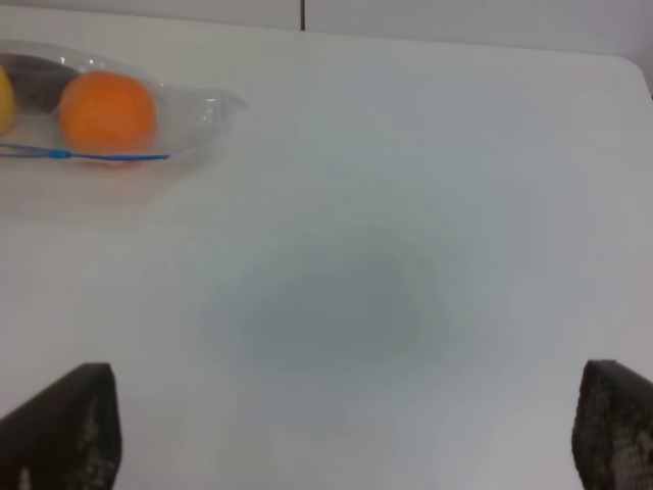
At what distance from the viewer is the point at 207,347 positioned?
0.426m

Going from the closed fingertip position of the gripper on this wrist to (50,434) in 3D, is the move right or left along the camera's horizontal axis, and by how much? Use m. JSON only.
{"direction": "left", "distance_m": 0.044}

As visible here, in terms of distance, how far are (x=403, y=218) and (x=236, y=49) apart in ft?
0.931

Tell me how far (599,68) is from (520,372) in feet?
1.304

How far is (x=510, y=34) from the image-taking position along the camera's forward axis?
67.8cm

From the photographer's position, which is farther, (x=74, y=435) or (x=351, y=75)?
(x=351, y=75)

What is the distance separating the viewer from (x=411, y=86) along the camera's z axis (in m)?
0.632

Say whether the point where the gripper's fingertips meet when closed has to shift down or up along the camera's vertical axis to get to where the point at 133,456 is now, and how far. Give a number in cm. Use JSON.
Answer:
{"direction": "down", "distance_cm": 9.6}

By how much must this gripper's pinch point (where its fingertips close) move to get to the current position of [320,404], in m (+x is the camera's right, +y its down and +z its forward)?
(-0.008, 0.073, 0.283)

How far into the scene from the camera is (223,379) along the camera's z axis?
0.411m

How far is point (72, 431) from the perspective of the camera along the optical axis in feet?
0.330

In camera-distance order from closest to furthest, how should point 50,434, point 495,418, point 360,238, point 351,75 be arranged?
point 50,434
point 495,418
point 360,238
point 351,75

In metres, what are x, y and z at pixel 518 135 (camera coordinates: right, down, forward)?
(0.179, -0.104, 0.589)

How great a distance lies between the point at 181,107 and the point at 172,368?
10.86 inches

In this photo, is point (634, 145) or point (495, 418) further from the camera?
point (634, 145)

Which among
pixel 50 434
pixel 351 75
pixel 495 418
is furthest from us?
pixel 351 75

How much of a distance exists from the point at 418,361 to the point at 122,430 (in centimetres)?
19.6

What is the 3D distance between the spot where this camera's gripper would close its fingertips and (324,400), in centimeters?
29.3

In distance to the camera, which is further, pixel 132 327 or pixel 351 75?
pixel 351 75

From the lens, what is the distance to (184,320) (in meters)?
0.439

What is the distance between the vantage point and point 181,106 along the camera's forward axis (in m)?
0.589

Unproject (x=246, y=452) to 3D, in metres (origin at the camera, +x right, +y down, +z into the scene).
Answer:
(-0.050, 0.126, 0.380)

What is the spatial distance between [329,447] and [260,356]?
0.255ft

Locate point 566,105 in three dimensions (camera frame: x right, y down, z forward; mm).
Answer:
(236, -139, 623)

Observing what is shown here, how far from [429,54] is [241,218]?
0.305 metres

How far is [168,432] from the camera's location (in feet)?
1.267

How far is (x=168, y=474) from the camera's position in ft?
1.213
